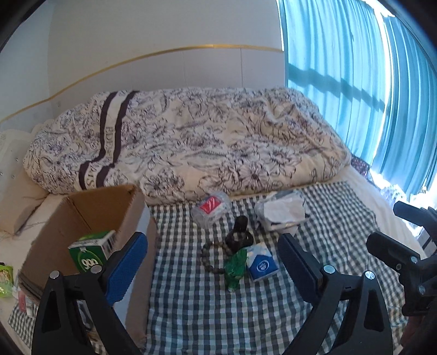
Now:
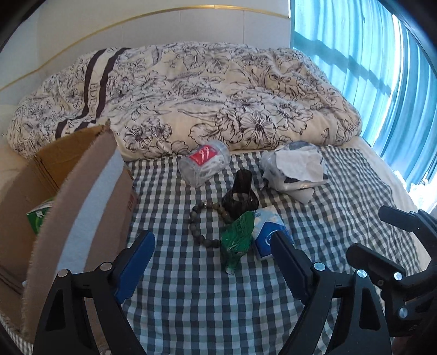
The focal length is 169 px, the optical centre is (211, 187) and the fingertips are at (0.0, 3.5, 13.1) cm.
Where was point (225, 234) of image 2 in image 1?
[227, 264]
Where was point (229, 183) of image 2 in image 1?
[231, 225]
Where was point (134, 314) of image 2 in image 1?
[161, 322]
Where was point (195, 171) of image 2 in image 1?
[204, 217]
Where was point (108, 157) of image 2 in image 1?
[141, 211]
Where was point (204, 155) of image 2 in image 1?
[211, 205]
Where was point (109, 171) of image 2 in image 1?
[142, 221]
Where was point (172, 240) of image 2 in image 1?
[188, 269]
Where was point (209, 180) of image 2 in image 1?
[215, 223]
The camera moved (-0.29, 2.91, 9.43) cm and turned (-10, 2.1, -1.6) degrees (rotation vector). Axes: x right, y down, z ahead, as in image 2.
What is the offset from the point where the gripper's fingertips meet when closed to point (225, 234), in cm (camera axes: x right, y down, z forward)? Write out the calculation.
In image 1: (227, 264)
Lens distortion: small
With the camera's turn undone = (227, 264) rotated by (10, -2.1, 1.6) degrees = (218, 231)
Shift in x = 218 - 225 = -7 px, too small to triangulate
Estimated depth ≈ 20.7 cm
Right of the camera = (x - centre x) × depth / focal length = (225 - 211) × 20.7 / 169 = 1.7 cm
Down from the camera = (y - centre y) × depth / focal length = (234 - 187) × 20.7 / 169 = 5.8 cm
From the fingertips = (right, down, depth) - fingertips = (1.7, 5.8, 20.7) - (0.0, 3.5, 13.1) = (1.7, 2.3, 7.6) cm
Between the fingers? no
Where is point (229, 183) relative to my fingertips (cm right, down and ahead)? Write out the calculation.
In image 1: (231, 225)
Lens distortion: too large to triangulate
Estimated depth ≈ 31.6 cm
Right of the camera = (x - centre x) × depth / focal length = (229 - 211) × 31.6 / 169 = 3.4 cm
Down from the camera = (y - centre y) × depth / focal length = (183 - 187) × 31.6 / 169 = -0.7 cm
From the fingertips = (right, down, depth) - fingertips = (3.4, -0.7, 31.6) - (0.0, 3.5, 13.1) = (3.4, -4.2, 18.5) cm
Between the fingers? no
